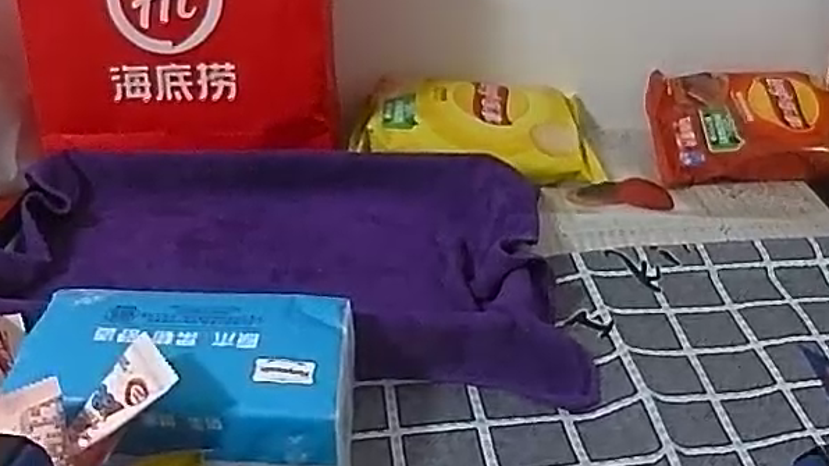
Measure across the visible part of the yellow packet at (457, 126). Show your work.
Real span ≈ 17.2 cm
Edges: (365, 116), (588, 141)
Span in the image = √((588 - 365)² + (141 - 116)²) = 224 px
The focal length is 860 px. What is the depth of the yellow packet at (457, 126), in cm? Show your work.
Depth = focal length × real span / span in the image = 860 × 17.2 / 224 = 66.0 cm
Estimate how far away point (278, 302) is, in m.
0.406
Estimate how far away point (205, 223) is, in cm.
58.1
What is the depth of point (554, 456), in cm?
39.1
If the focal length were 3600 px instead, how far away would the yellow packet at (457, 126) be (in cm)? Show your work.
Depth = focal length × real span / span in the image = 3600 × 17.2 / 224 = 276.4 cm
